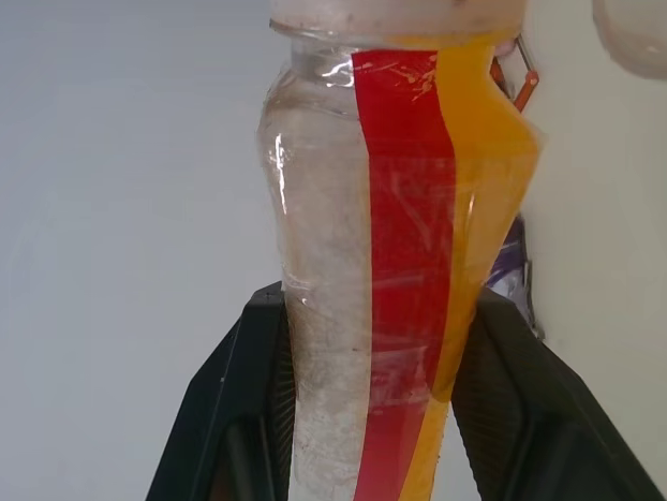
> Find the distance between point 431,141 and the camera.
I'd estimate 2.4 in.
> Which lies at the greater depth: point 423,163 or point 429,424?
Point 429,424 is the more distant one.
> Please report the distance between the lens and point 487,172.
Close to 2.4 in.
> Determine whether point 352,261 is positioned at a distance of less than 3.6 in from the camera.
yes
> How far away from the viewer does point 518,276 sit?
Close to 17.8 in.
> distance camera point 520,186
Approximately 2.6 in.
